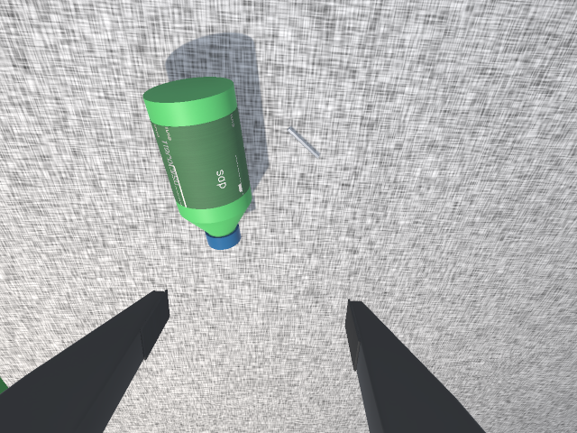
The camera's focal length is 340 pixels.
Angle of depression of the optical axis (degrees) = 55°
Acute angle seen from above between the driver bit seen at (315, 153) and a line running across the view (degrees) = 45°
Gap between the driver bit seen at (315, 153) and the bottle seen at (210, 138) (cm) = 4.0 centimetres
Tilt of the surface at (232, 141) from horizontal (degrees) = 58°
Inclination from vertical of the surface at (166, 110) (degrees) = 71°
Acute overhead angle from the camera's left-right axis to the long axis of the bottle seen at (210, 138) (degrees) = 86°
